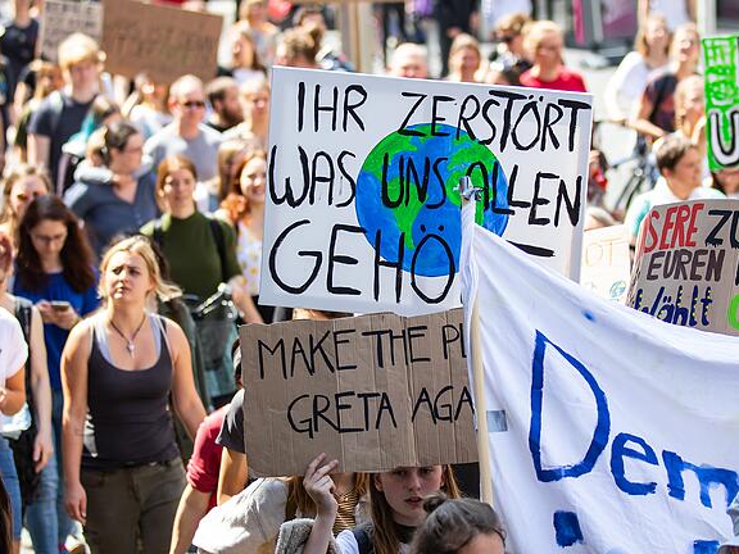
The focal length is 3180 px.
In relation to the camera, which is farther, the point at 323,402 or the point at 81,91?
the point at 81,91

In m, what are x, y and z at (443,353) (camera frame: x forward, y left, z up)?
(8.77, -0.20, -0.21)

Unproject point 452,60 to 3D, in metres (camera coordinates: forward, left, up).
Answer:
(22.44, -0.58, 1.53)

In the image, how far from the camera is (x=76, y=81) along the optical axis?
64.8 ft

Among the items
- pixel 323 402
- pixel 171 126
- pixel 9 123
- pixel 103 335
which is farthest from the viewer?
pixel 9 123

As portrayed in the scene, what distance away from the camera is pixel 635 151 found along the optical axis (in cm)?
2249

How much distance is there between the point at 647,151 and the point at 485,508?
14676 mm

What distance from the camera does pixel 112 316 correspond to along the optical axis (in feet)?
38.5

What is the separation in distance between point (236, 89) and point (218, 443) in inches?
428

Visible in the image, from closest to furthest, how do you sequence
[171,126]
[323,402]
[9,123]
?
[323,402] → [171,126] → [9,123]

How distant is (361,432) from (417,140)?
1561 millimetres

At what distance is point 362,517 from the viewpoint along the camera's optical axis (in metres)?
8.99

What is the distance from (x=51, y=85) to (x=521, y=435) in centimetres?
1325

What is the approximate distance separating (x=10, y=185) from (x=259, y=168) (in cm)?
120

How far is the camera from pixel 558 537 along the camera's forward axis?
8.51 meters

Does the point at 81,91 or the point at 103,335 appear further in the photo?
the point at 81,91

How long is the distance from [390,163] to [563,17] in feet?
100

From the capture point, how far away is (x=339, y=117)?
9.62m

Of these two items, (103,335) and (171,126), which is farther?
(171,126)

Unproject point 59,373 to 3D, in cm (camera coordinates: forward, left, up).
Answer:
(1333, 130, -41)

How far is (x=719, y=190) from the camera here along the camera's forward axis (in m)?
15.8

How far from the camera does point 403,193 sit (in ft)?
32.0

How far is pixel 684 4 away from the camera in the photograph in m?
30.5
